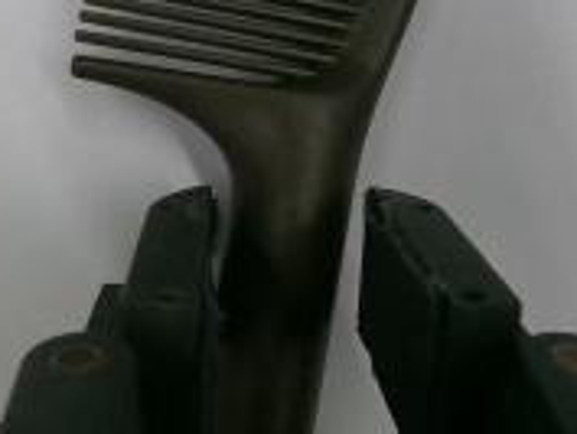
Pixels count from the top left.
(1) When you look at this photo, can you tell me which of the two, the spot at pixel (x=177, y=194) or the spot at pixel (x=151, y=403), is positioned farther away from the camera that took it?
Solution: The spot at pixel (x=177, y=194)
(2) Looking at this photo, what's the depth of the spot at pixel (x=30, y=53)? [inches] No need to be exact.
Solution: About 4 in
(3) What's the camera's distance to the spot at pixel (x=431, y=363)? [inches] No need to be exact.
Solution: About 3 in
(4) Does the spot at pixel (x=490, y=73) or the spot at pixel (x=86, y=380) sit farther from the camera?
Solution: The spot at pixel (x=490, y=73)
